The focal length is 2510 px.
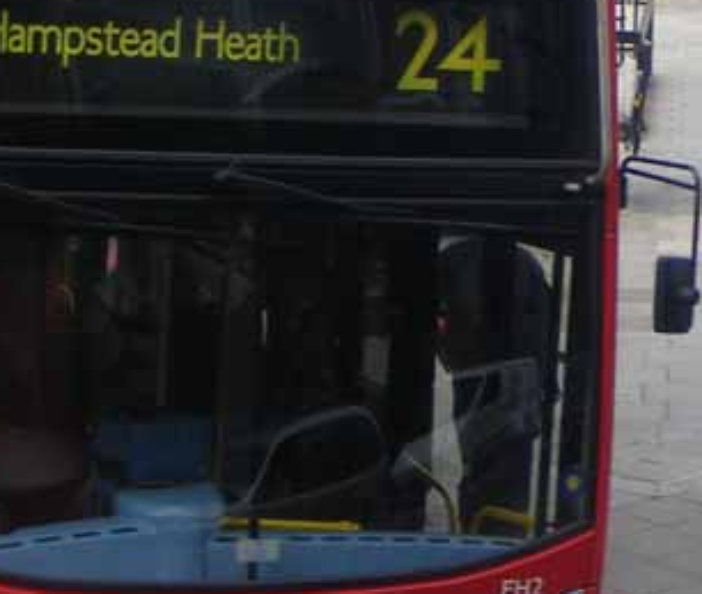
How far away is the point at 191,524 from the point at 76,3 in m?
1.49

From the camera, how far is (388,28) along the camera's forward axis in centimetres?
708

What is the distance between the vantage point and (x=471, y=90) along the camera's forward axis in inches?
283

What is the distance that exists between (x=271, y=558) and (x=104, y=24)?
61.9 inches

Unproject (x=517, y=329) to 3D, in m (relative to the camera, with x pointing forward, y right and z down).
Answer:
(7.38, 0.48, 0.09)

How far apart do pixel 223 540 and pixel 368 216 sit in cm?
100

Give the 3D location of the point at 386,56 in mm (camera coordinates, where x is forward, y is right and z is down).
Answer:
(7102, 100, -679)

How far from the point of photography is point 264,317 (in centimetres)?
708

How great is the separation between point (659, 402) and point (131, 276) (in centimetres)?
903

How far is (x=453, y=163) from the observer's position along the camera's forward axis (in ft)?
23.5

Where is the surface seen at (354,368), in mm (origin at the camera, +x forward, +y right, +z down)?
(7227, 9, 203)

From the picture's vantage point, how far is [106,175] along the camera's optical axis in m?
6.84

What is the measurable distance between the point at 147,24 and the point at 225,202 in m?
0.54

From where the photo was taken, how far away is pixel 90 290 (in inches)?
272

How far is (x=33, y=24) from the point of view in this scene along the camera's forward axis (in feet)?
22.2

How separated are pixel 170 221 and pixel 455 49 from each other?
963mm

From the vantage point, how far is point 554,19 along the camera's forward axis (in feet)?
23.9

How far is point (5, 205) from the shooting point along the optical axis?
6790mm
